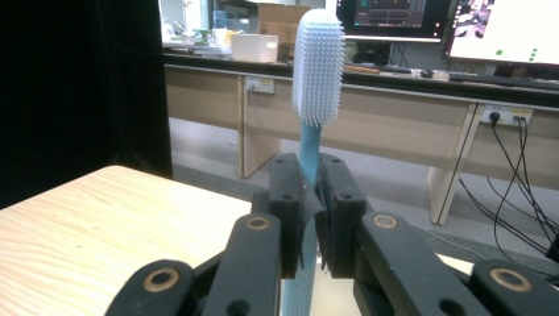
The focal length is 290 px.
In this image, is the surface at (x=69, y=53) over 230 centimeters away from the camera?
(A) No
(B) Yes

A

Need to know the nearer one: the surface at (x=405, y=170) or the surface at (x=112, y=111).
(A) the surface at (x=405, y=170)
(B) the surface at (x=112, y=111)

B

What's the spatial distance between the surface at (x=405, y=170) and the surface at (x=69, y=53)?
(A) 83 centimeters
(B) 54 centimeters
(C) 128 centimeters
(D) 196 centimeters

D

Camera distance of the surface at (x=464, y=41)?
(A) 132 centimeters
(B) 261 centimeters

A

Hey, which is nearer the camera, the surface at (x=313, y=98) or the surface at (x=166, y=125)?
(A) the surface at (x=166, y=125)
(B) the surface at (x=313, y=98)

B

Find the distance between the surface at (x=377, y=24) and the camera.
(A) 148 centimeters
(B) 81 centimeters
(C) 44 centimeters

A

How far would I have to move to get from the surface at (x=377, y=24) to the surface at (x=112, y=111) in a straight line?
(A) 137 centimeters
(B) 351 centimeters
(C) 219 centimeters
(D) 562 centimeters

A

